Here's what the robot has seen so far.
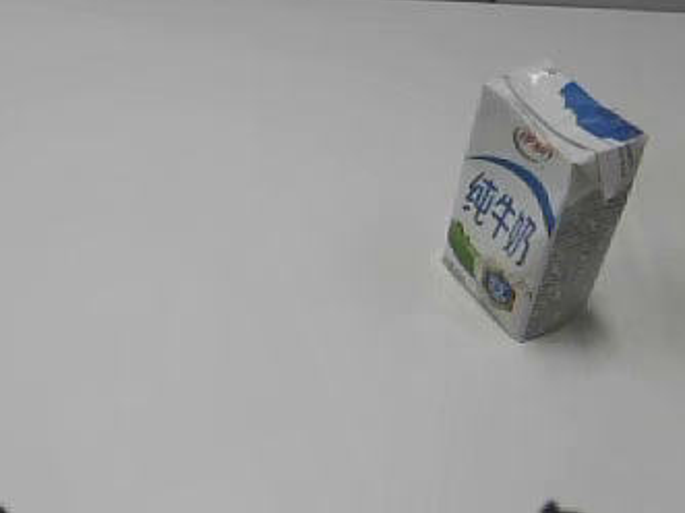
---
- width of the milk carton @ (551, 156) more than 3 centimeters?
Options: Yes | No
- Yes
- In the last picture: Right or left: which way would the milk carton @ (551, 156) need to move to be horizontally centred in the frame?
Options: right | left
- left
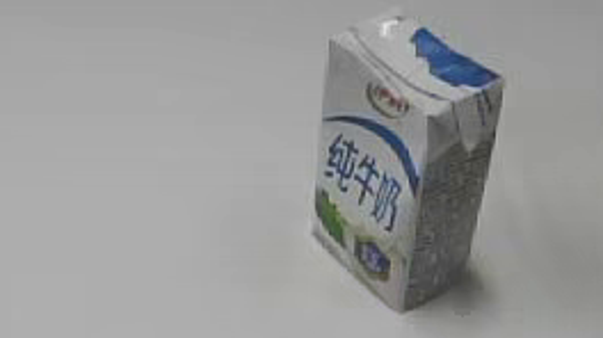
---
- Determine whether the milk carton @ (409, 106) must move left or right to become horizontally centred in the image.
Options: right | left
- left
